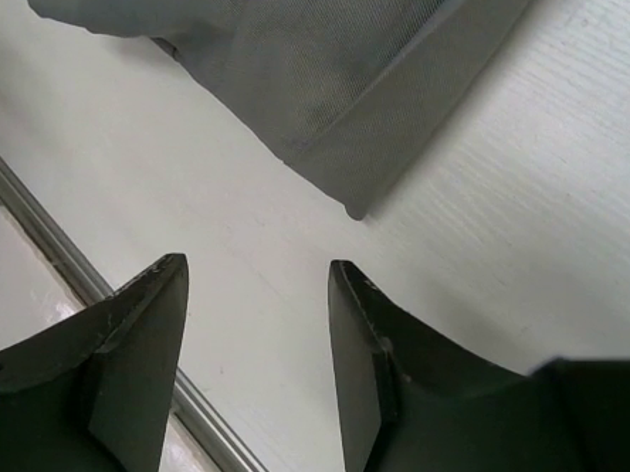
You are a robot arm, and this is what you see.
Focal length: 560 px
Could you work out the distance between pixel (396, 253) and pixel (291, 6)? [cm]
12.3
Point to a rail.
(39, 224)
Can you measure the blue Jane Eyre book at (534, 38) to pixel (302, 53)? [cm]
No blue Jane Eyre book in this image.
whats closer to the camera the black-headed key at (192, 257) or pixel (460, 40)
Not in frame.
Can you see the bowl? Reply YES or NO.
NO.
